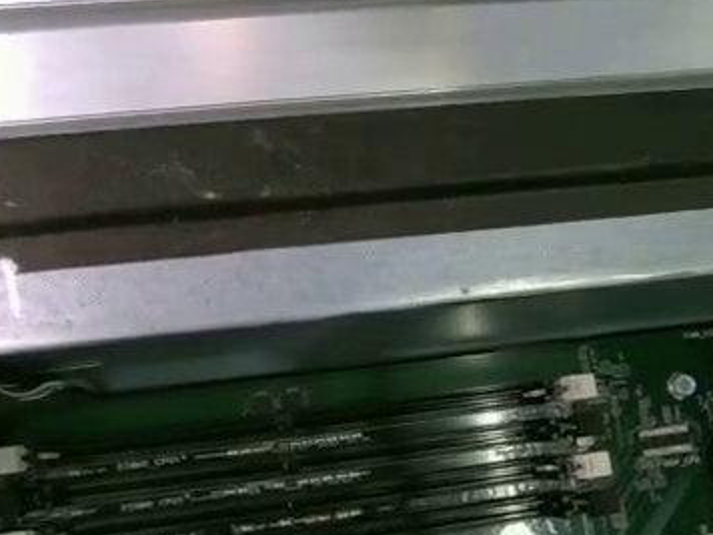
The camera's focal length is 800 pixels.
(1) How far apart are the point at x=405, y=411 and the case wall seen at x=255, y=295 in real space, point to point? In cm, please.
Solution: Around 15.6cm.
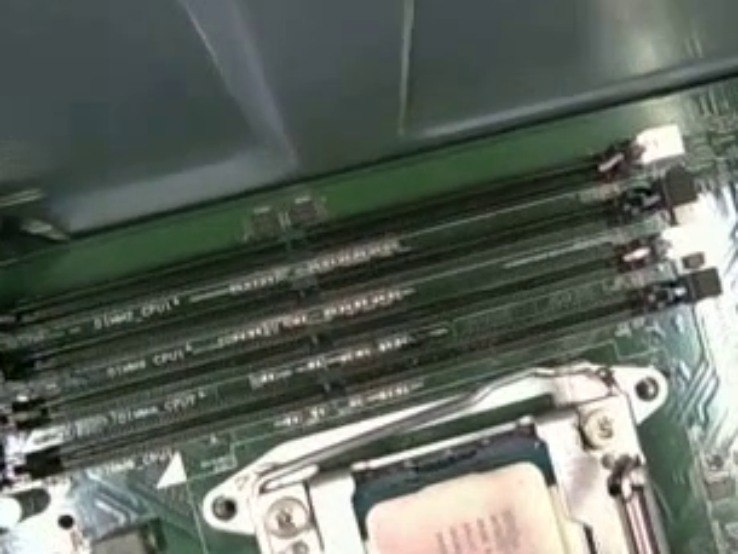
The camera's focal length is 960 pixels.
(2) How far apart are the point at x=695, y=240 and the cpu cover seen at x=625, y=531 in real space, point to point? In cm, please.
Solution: Around 6.4cm.
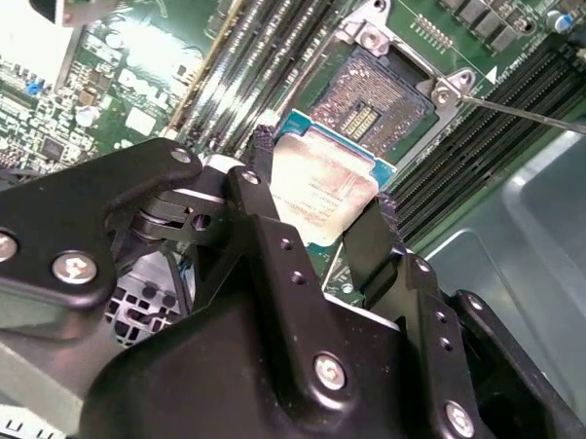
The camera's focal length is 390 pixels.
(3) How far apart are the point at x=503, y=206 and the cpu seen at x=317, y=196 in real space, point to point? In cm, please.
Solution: Around 12.8cm.
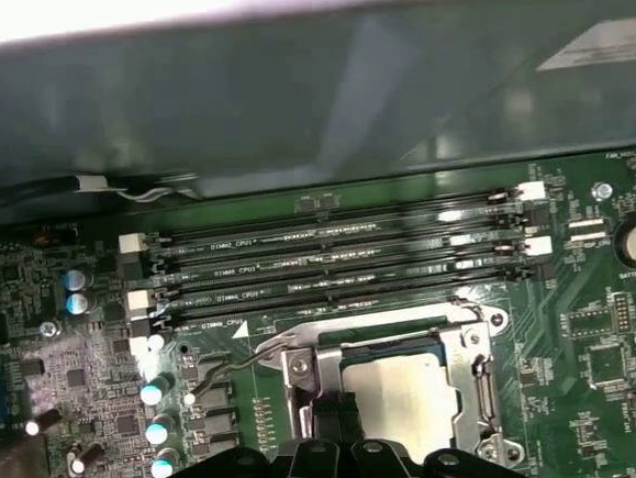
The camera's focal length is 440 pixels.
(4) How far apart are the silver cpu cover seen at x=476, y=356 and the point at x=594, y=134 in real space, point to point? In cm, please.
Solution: Around 9.2cm.
